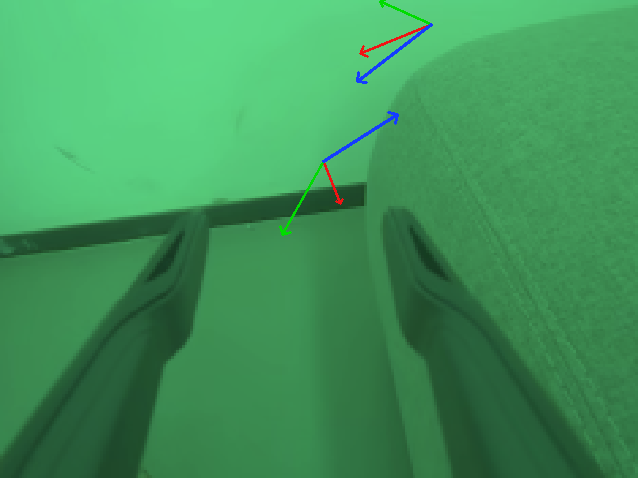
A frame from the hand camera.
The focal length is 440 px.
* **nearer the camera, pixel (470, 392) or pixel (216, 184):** pixel (470, 392)
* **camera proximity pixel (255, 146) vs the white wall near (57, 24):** the white wall near (57, 24)
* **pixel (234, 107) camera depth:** 624 mm
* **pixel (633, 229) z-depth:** 172 mm
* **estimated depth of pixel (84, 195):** 705 mm
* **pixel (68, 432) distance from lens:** 60 mm
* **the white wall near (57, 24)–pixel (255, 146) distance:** 303 mm
